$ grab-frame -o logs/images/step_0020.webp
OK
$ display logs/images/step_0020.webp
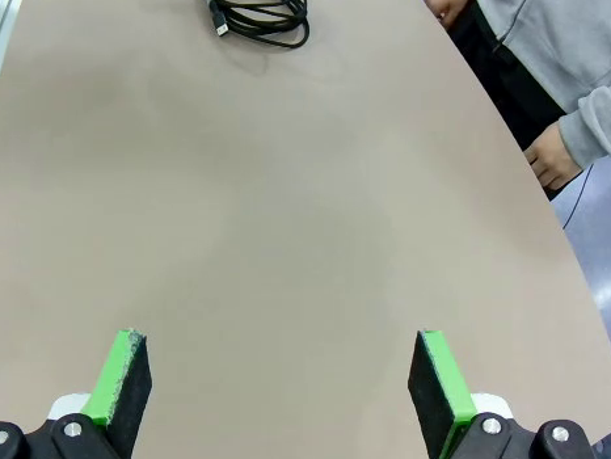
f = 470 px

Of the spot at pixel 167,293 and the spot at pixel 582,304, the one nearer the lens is the spot at pixel 167,293.
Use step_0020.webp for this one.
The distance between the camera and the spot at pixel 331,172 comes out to 44 cm.
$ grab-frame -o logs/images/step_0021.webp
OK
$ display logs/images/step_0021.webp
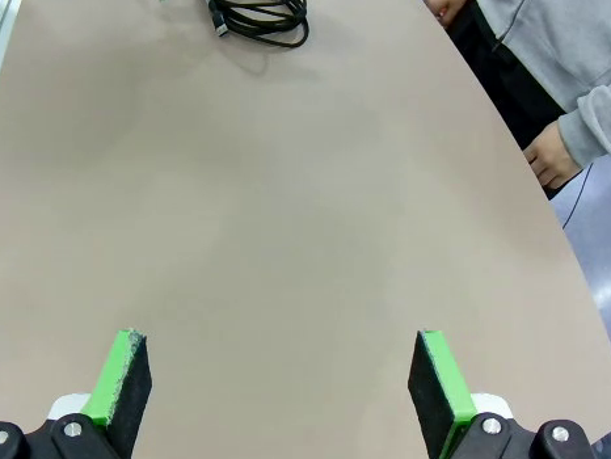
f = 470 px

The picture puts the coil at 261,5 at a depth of 55 cm.
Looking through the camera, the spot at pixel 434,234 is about 44 cm away.
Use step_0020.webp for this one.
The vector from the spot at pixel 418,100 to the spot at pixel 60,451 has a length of 54 cm.
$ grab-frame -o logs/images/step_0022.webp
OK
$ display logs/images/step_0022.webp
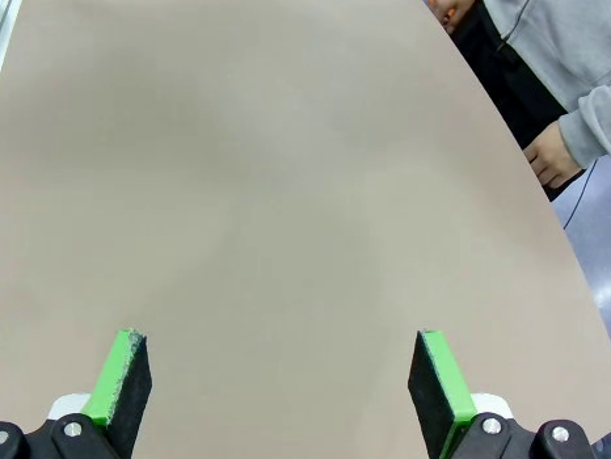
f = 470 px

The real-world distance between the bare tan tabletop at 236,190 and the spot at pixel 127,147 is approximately 10 cm.
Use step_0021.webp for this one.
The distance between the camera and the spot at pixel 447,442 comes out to 10 cm.
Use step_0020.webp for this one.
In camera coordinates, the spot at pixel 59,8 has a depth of 45 cm.
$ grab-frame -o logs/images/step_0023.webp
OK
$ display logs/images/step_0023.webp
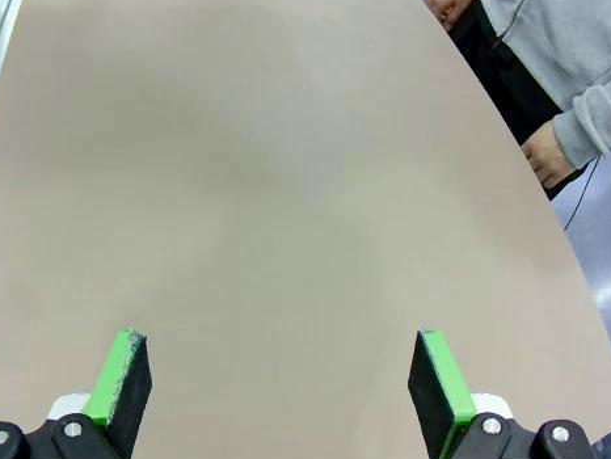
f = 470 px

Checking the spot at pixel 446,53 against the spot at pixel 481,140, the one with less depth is the spot at pixel 481,140.
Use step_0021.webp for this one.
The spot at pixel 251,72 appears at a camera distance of 48 cm.
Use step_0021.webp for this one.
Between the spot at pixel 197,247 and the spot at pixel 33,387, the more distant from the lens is the spot at pixel 197,247.
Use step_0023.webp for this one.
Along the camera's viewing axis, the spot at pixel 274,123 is 45 cm out.
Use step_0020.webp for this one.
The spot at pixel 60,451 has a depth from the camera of 8 cm.
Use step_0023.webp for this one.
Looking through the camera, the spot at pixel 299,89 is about 49 cm away.
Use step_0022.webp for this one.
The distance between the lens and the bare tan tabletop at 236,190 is 39 cm.
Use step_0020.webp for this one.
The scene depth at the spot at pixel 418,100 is 54 cm.
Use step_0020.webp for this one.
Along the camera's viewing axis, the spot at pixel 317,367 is 33 cm out.
